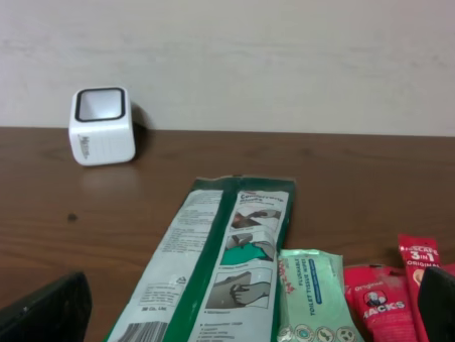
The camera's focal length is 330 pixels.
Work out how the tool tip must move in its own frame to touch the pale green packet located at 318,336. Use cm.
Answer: Right 4.8 cm; down 12.4 cm; forward 9.2 cm
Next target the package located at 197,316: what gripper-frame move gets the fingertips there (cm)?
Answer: Left 4.1 cm; down 12.9 cm; forward 11.4 cm
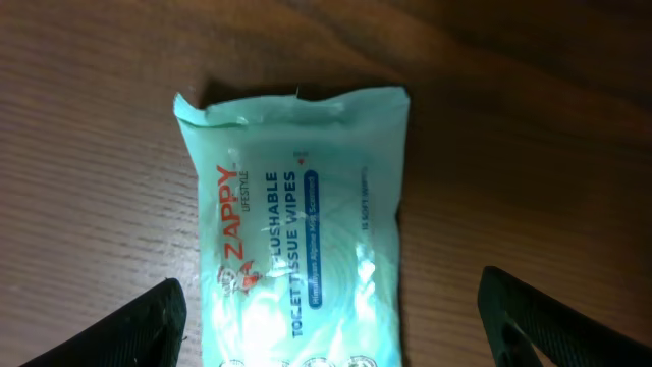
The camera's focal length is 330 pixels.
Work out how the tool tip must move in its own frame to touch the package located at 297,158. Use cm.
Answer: Left 0.8 cm; up 3.5 cm; forward 2.5 cm
